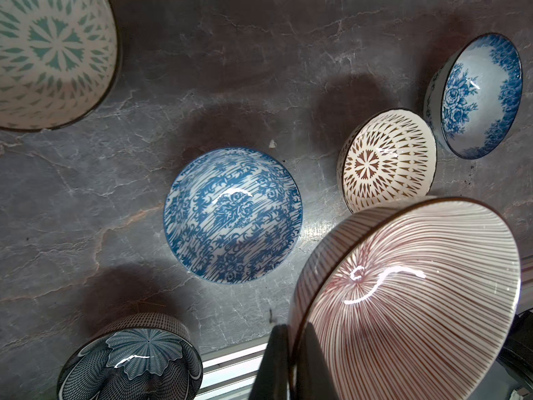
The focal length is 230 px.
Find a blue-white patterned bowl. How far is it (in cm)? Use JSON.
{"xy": [472, 100], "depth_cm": 29.5}
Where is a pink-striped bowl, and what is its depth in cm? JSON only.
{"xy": [406, 296], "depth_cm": 14.1}
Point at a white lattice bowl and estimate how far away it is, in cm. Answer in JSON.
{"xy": [387, 157], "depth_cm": 27.8}
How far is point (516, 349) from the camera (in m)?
0.30
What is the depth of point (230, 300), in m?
0.28
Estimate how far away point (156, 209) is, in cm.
23.2
